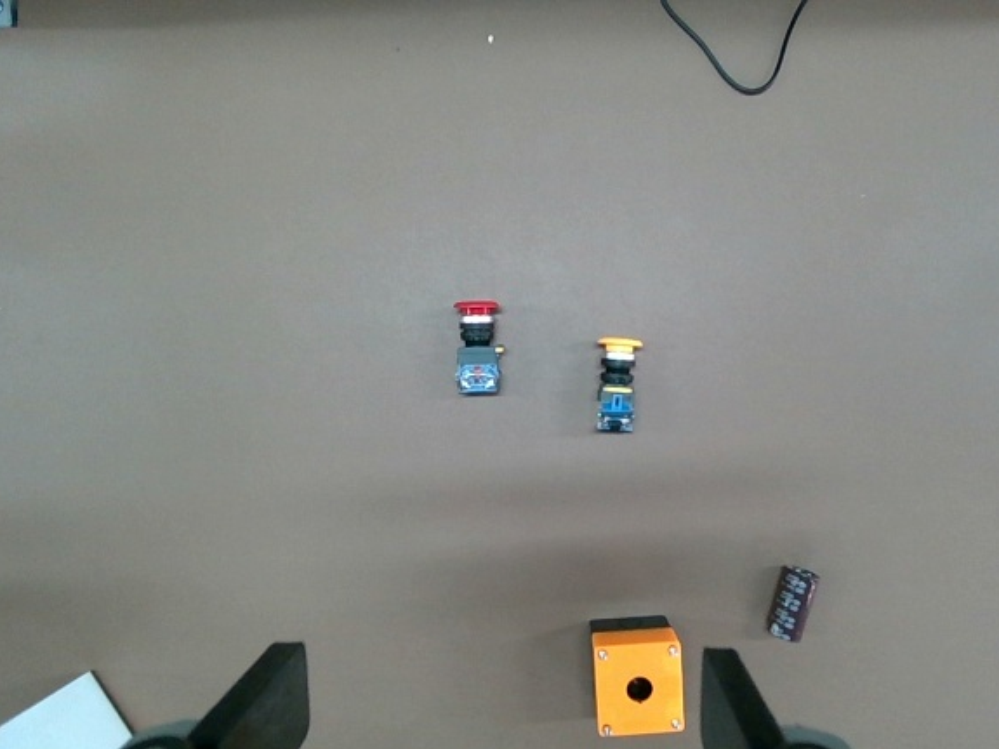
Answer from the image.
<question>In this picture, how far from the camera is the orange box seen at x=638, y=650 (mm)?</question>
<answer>Approximately 556 mm.</answer>
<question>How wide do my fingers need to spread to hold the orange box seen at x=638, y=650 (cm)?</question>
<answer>7.2 cm wide.</answer>
